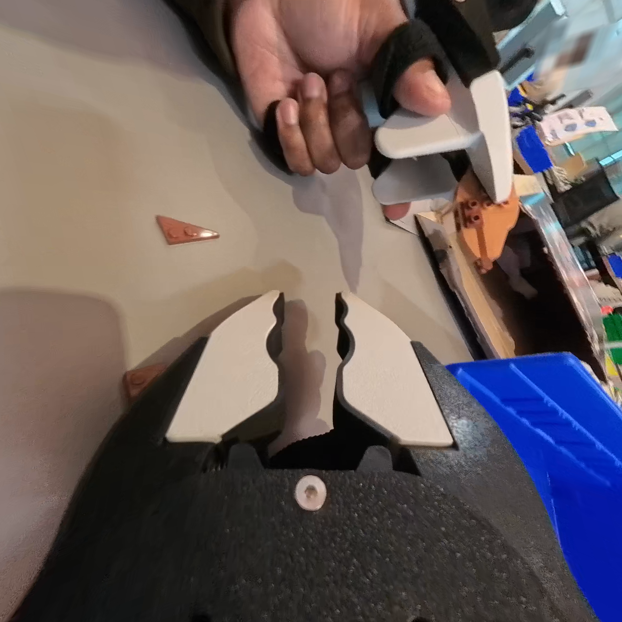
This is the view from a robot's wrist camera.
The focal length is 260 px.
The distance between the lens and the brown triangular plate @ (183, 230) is 0.140 meters.
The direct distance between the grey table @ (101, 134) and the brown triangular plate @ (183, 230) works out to 0.060 meters.
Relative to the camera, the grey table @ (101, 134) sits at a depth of 0.132 meters.
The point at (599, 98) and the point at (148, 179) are 7.760 meters apart.
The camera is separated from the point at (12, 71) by 0.117 meters.
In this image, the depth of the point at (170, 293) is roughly 0.128 meters.
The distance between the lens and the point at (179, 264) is 0.135 meters.
